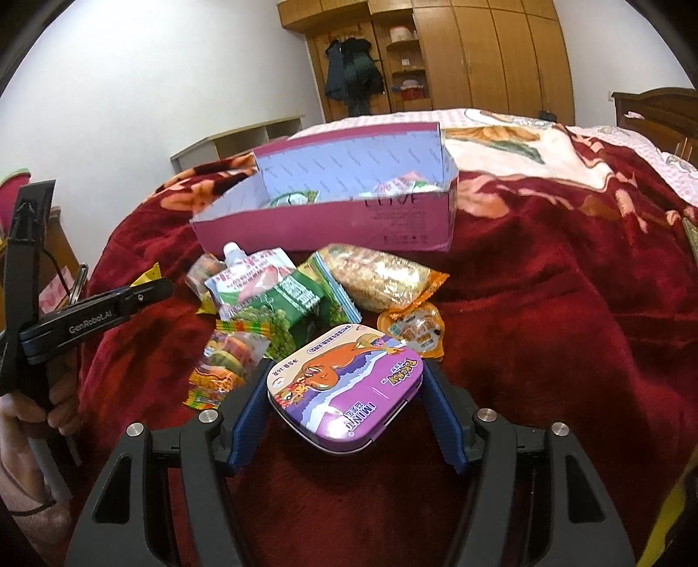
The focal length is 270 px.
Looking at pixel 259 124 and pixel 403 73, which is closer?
pixel 259 124

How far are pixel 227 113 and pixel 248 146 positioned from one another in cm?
47.2

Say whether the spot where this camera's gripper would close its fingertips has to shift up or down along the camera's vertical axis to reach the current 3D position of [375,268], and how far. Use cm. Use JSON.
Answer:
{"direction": "up", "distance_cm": 5.3}

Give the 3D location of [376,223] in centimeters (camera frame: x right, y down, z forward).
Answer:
(2.0, -5.3, 20.2)

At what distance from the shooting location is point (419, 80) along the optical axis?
7.303ft

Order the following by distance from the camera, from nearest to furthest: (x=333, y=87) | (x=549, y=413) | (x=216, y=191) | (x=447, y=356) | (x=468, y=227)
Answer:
(x=549, y=413), (x=447, y=356), (x=468, y=227), (x=216, y=191), (x=333, y=87)

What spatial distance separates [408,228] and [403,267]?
4.1cm

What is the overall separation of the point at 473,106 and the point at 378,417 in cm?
297.6

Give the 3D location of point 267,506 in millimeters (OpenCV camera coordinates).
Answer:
(-35, 90, 83)

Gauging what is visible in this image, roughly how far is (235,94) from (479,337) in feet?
8.019

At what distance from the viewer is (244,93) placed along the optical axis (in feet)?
5.600

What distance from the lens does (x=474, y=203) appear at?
256mm

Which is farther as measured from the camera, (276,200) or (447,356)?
(276,200)

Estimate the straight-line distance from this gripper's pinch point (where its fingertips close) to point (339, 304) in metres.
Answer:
0.050

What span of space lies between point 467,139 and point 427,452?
69.6 cm

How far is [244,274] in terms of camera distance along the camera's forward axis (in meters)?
0.189

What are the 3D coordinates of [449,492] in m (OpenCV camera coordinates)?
(0.039, 0.078, 0.079)

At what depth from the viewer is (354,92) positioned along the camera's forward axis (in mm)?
2560

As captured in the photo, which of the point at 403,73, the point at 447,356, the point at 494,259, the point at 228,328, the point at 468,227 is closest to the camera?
the point at 447,356

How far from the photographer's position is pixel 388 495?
8.3cm

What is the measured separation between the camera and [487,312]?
150 mm

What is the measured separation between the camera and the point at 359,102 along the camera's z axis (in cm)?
271.7

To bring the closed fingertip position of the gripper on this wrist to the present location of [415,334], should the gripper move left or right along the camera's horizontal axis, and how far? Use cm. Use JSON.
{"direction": "right", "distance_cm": 3.6}

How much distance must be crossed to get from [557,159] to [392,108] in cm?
301.7

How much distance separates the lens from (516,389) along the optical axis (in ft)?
0.337

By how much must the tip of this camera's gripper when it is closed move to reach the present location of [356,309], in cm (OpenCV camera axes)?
(0.3, -2.6, 4.1)

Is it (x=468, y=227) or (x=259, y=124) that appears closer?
(x=468, y=227)
